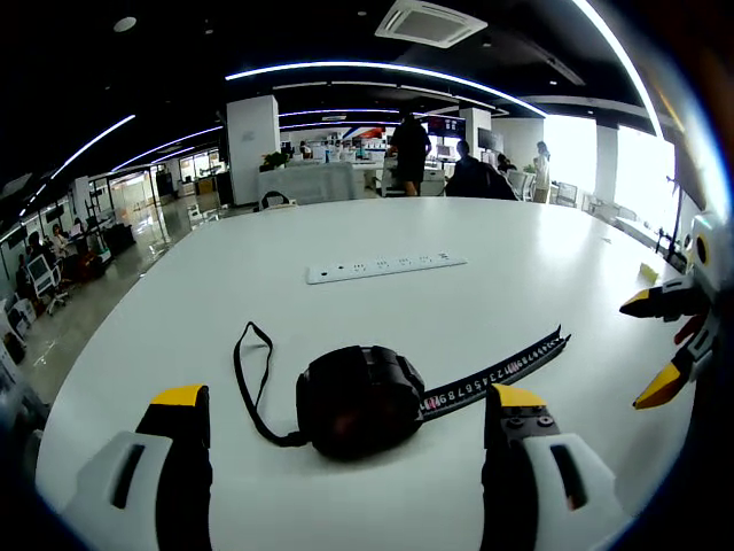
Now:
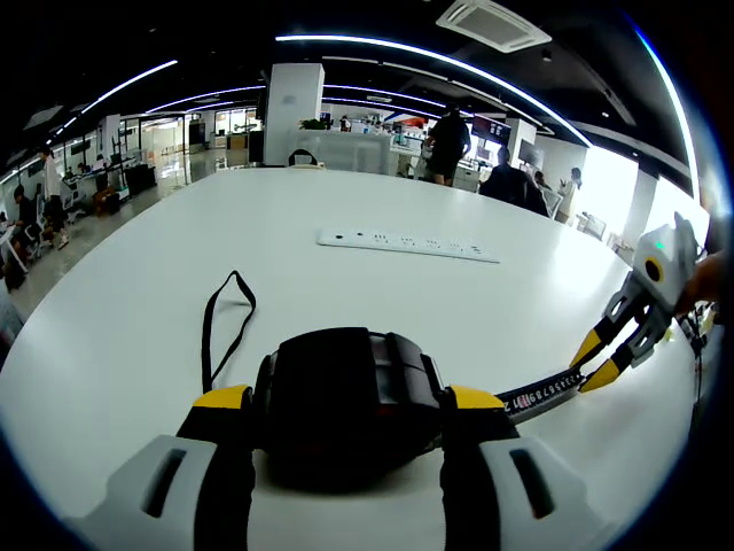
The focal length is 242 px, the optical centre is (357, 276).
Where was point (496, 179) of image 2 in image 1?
[460, 175]
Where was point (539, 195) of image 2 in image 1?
[503, 181]
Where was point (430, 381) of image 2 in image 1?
[403, 370]
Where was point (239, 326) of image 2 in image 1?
[264, 362]
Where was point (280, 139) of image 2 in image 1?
[246, 177]
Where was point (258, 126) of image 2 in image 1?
[223, 168]
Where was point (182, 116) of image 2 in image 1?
[148, 169]
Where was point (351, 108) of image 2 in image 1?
[309, 132]
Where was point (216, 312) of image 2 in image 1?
[242, 356]
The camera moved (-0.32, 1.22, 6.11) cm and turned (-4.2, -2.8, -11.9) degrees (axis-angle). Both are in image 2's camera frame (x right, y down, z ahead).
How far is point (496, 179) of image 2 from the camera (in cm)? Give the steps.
In image 1: (460, 175)
Lens distortion: too large to triangulate
Depth by eye ≈ 121.1 cm
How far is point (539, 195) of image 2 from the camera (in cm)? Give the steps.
In image 1: (503, 181)
Lens distortion: too large to triangulate
Depth by eye ≈ 109.5 cm
